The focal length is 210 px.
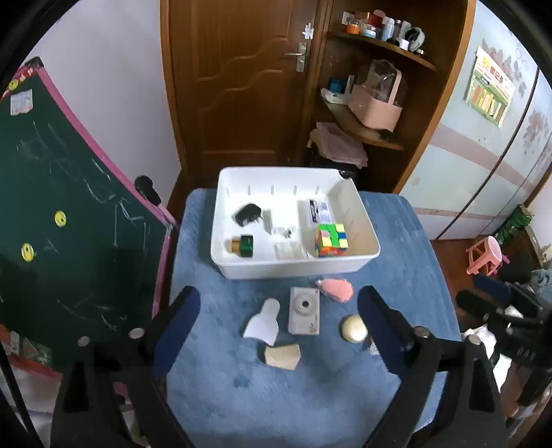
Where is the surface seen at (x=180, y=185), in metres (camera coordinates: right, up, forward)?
(-0.684, 0.321, 1.384)

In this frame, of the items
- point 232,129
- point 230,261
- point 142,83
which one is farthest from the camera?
point 232,129

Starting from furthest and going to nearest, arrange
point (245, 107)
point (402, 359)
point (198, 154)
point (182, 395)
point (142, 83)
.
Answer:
point (198, 154) > point (245, 107) > point (142, 83) > point (182, 395) > point (402, 359)

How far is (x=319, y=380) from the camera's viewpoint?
297 millimetres

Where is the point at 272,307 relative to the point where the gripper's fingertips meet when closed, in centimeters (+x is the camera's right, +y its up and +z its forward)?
(-0.8, -10.3, 22.9)

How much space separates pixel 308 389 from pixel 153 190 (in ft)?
1.98

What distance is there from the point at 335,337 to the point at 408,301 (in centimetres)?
20.1

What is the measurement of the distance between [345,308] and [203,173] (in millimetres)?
1464

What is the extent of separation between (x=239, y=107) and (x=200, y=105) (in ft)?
0.82

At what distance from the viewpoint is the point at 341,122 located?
79.3 centimetres

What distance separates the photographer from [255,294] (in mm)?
386

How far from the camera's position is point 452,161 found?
735mm

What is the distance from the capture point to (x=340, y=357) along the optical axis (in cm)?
32.3

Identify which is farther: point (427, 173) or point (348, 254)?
point (427, 173)

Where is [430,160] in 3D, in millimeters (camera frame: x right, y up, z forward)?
(701, 320, 741)

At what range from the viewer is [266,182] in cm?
50.3

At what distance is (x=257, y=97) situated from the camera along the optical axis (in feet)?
3.56

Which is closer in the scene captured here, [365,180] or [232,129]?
[365,180]

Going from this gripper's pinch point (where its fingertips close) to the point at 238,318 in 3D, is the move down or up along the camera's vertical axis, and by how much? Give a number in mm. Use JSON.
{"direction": "down", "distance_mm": 125}

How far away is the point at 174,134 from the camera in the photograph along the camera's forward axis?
1194mm

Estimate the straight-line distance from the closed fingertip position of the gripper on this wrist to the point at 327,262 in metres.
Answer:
0.25

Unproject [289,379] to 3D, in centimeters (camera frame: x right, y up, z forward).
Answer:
(2.2, -25.4, 29.7)

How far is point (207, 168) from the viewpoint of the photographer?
4.915 ft

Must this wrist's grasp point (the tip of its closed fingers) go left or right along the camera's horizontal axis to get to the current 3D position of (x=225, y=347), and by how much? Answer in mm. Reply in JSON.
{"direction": "left", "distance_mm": 89}

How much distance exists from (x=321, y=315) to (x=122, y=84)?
3.444ft

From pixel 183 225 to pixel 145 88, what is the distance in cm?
84.3

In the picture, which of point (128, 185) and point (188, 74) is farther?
point (188, 74)
